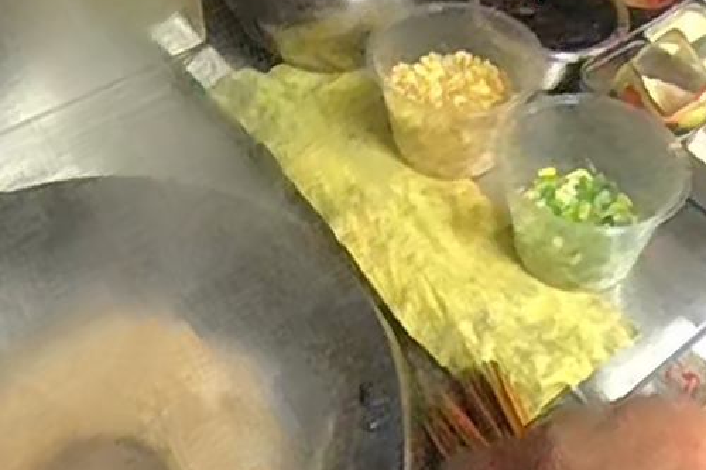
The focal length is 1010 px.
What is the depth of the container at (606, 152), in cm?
93.4
